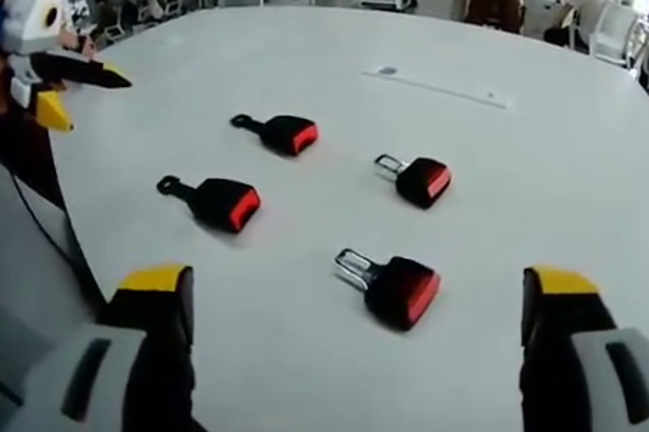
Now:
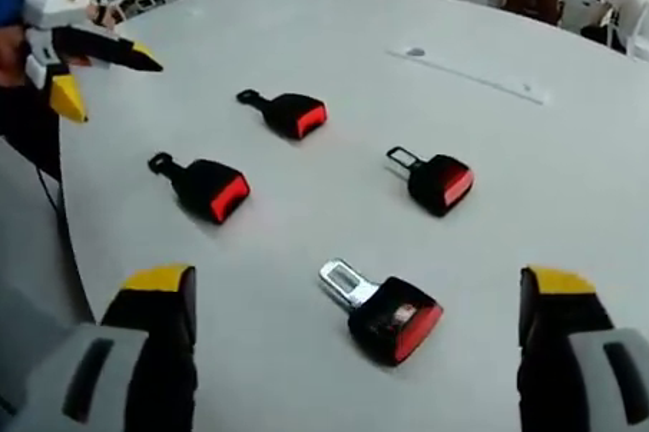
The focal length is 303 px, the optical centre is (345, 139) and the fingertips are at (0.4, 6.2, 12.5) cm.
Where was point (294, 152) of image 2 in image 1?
[292, 166]
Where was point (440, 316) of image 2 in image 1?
[439, 284]
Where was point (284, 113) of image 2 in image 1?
[279, 134]
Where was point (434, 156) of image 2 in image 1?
[415, 159]
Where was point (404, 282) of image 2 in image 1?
[406, 259]
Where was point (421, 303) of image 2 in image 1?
[422, 275]
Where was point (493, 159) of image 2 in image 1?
[468, 161]
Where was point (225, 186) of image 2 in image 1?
[239, 199]
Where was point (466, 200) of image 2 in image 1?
[446, 193]
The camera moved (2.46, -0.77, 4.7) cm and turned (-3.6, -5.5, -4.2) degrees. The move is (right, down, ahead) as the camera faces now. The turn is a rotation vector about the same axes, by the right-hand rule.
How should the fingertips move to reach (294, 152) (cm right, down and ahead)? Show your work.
Match in image 1: (292, 166)
Lens distortion: small
With the camera's turn undone = (292, 166) rotated by (3.6, 5.5, 4.2) degrees = (321, 144)
Shift in x = 321 − 294 = 27 px
Pixels from centre = 321 − 345 = -24 px
Depth = (focal length × move right − pixels from centre × move ahead) ÷ shift = (303 × 2.46 − (-24) × 4.7) ÷ 27 = (745.38 − (-112.8)) ÷ 27 = 858.18 ÷ 27 = 31.8 cm
Right of the camera = (x − centre x) × depth ÷ focal length = (294 − 345) × 31.8 ÷ 303 = -5.4 cm
Down from the camera = (y − centre y) × depth ÷ focal length = (152 − 139) × 31.8 ÷ 303 = 1.4 cm
From the fingertips = (right, down, depth) − fingertips = (-5.4, 1.4, 31.8) − (0.4, 6.2, 12.5) = (-5.8, -4.8, 19.3) cm
Between the fingers? no
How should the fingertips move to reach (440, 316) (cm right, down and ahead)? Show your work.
Match in image 1: (439, 284)
Lens distortion: too large to triangulate
Estimated depth ≈ 16.7 cm
Right of the camera ≈ 6.3 cm
Down from the camera ≈ 11.7 cm
From the fingertips = (right, down, depth) − fingertips = (6.3, 11.7, 16.7) − (0.4, 6.2, 12.5) = (5.9, 5.5, 4.2) cm
Between the fingers? no
